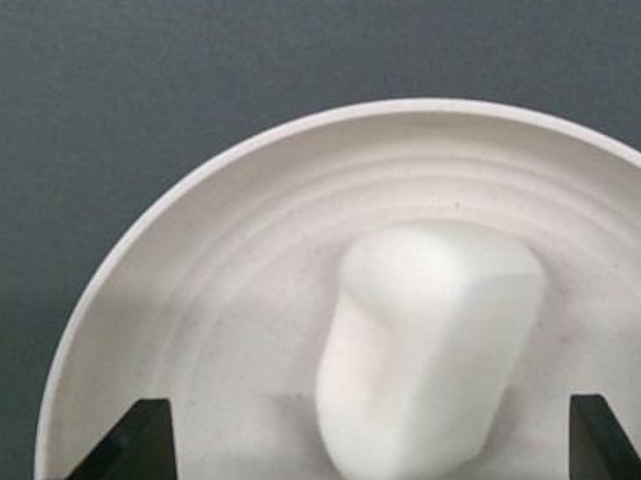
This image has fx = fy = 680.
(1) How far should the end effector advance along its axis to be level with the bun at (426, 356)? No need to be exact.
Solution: Approx. 1 centimeter
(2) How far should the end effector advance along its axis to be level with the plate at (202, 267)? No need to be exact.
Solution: Approx. 2 centimeters
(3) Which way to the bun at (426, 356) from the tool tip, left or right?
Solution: Right
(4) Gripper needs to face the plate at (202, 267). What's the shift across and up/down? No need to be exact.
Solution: 5 centimeters left, 4 centimeters up
